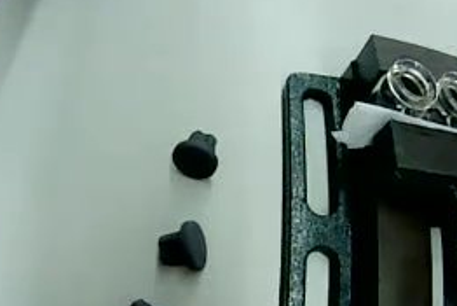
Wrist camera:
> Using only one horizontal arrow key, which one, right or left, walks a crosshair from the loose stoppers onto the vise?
right
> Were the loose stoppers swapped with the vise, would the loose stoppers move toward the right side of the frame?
yes
